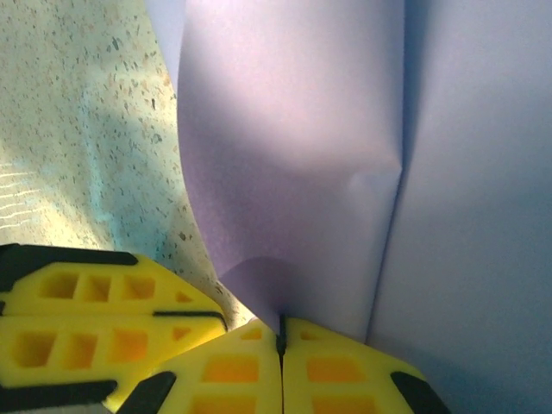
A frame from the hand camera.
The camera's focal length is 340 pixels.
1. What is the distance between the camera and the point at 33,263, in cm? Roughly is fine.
11 cm
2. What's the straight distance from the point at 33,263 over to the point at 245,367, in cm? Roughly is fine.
8 cm
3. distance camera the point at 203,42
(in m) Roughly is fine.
0.08 m
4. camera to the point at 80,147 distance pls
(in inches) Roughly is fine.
7 in
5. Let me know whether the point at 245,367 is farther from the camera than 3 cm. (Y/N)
Y
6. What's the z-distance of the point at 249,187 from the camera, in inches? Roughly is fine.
3 in
